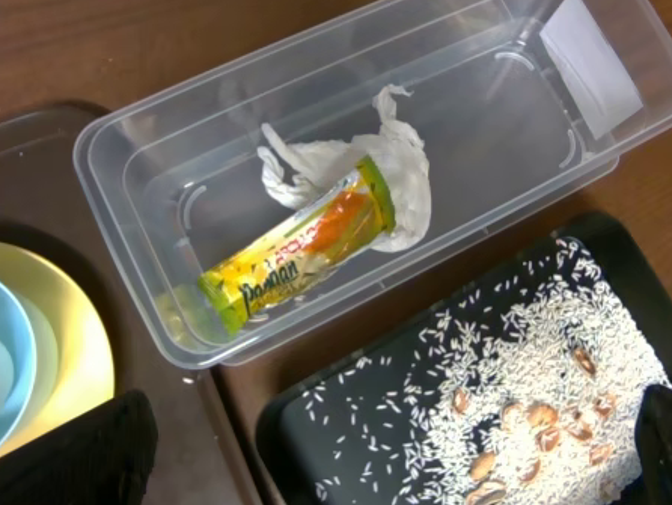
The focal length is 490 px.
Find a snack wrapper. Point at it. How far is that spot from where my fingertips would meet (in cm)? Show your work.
Where the fingertips would meet: at (384, 432), depth: about 9.5 cm
Snack wrapper: at (291, 255), depth: about 30.8 cm
Forward = object depth - fingertip depth = 30.8 - 9.5 = 21.3 cm
Right of the fingertips: about -5.9 cm
Down from the fingertips: about -3.3 cm
Straight-line distance = sqrt(forward^2 + right^2 + down^2) = sqrt(21.3^2 + (-5.9)^2 + (-3.3)^2) = 22.3 cm
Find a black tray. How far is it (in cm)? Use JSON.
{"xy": [285, 434], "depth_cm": 31.6}
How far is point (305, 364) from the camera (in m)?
0.33
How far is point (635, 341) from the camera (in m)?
0.35
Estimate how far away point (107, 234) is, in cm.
22.8
